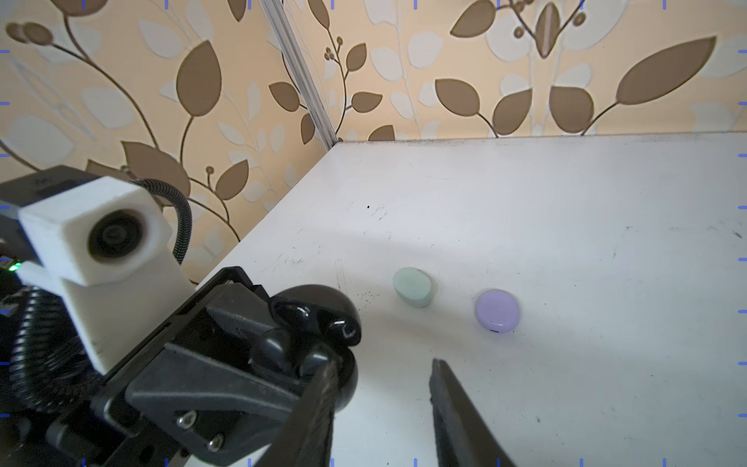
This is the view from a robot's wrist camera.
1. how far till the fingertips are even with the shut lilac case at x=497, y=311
0.169 m.
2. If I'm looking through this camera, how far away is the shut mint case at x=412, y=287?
0.355 m.
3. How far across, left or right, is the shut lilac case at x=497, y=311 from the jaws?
Right by 0.137 m.
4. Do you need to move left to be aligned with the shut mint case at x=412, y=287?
No.
